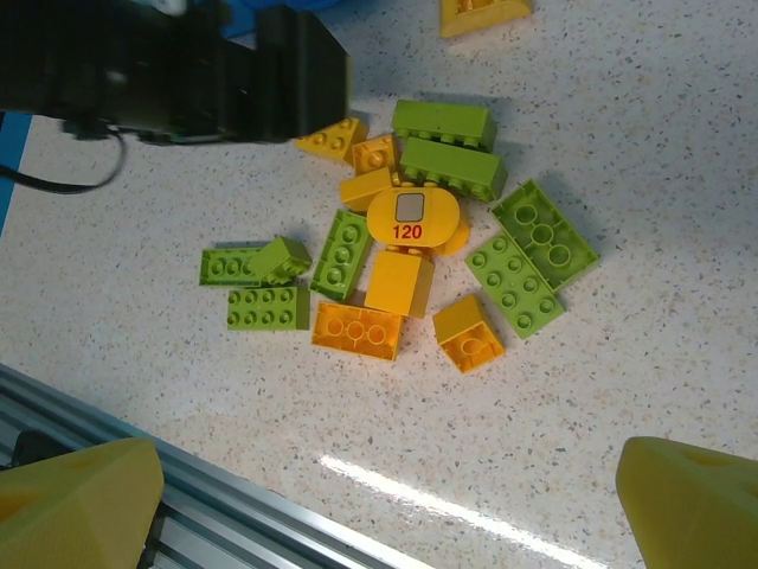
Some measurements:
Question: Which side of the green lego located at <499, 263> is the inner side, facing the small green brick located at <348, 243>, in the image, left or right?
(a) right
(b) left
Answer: (b)

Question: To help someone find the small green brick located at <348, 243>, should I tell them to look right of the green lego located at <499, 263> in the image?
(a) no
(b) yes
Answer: (a)

